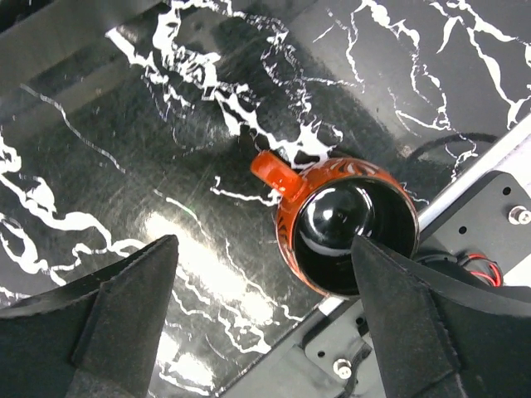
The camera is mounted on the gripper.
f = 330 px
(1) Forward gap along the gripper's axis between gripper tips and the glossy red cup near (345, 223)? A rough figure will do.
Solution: Around 2 inches to go.
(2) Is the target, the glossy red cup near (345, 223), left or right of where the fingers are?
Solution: The answer is right.
